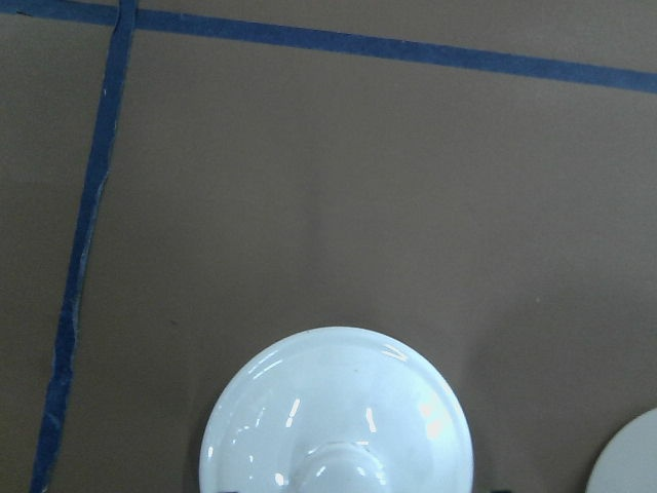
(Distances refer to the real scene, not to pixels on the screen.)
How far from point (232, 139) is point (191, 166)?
0.022 m

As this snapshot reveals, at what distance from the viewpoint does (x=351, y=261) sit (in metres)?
0.210

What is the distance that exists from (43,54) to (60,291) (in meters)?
0.108

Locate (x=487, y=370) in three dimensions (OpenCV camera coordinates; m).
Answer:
(0.069, 0.053, 0.207)

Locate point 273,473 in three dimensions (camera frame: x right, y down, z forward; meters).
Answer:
(-0.021, 0.086, 0.181)

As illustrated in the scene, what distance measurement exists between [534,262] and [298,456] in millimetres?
130

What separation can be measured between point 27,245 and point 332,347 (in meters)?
0.139

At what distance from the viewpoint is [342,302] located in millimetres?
208

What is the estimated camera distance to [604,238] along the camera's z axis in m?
0.214

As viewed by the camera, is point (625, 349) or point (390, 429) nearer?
point (390, 429)

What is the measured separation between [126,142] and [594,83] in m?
0.217

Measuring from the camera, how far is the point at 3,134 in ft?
0.695

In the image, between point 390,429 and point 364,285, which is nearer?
point 390,429

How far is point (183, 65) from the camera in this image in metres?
0.217

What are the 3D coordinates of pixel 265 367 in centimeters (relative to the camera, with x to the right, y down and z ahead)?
(-2.5, 4.7, 18.9)

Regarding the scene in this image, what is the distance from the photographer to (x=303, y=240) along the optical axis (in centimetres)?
21.0

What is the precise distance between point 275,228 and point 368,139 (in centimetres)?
5.8

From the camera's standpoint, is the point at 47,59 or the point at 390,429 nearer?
the point at 390,429

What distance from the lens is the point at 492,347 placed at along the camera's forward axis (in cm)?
20.8

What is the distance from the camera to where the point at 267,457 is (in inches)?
7.16

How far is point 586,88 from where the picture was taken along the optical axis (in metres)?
0.221
